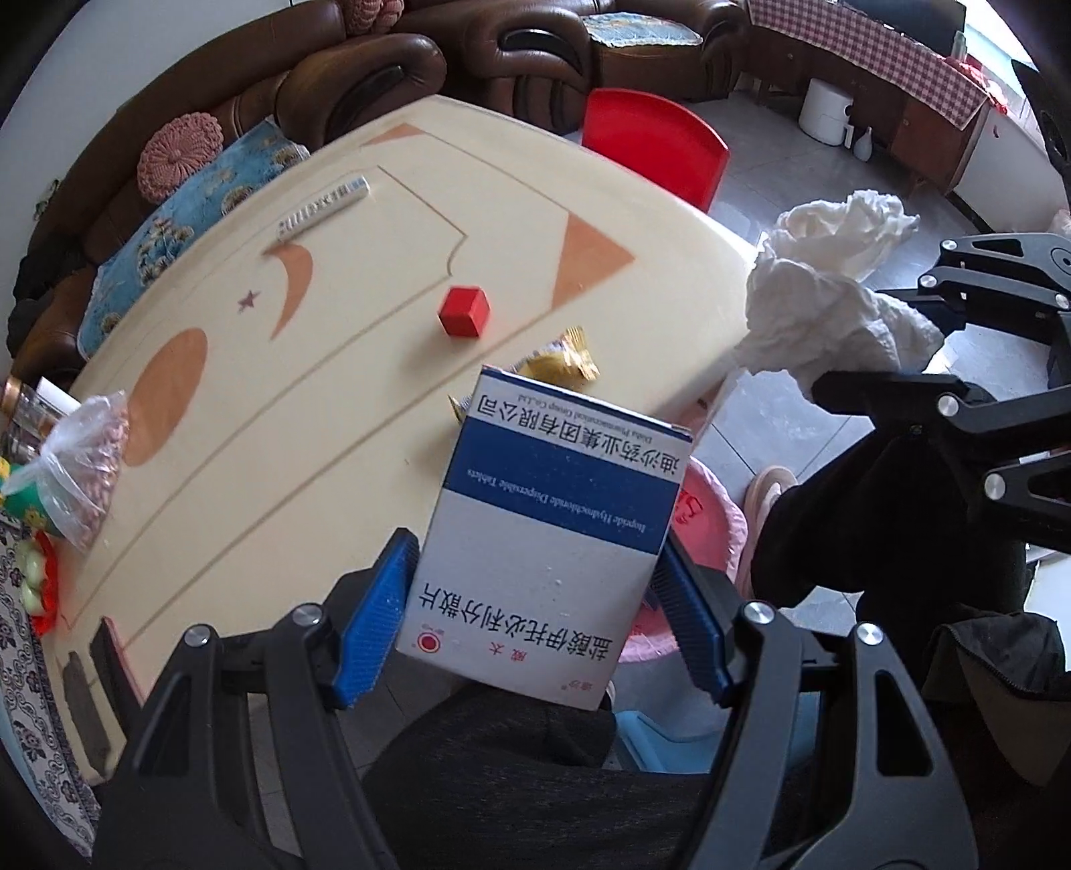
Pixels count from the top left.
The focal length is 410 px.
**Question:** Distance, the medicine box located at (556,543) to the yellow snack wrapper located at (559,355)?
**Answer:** Around 19.5 cm.

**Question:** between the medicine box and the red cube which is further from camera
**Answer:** The red cube.

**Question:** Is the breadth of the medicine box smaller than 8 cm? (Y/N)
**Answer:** Y.

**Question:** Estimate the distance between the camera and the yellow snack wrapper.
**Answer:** Around 28.0 cm.

